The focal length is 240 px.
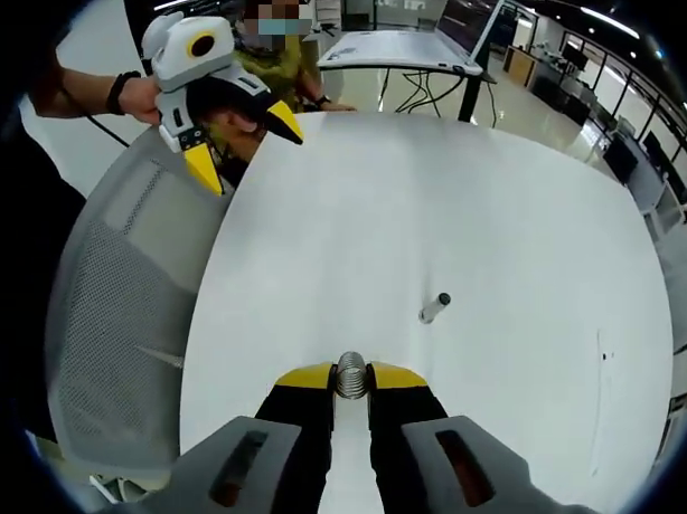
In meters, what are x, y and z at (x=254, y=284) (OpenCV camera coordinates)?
(-0.102, 0.031, 0.257)

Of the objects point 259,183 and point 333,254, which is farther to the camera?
point 259,183

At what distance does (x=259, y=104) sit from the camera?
17.3cm

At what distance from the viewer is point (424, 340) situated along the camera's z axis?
217 mm

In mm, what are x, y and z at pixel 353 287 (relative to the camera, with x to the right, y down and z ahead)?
(10, 32, 249)

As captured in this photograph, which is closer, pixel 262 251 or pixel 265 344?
pixel 265 344

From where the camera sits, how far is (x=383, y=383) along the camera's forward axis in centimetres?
8.7

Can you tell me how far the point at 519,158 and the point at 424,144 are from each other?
0.709 feet

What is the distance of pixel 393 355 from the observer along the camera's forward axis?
21.3cm

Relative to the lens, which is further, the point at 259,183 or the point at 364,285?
the point at 259,183

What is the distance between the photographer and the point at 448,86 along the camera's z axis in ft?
6.463

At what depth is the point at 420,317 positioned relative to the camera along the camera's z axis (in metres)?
0.228

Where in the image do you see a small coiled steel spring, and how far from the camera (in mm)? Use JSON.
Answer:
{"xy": [349, 374], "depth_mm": 106}

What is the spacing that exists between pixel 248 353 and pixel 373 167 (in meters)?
0.299

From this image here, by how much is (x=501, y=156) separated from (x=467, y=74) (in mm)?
177

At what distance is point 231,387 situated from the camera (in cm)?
20.2

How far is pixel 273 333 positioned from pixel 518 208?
1.256 feet

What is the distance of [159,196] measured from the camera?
0.782ft
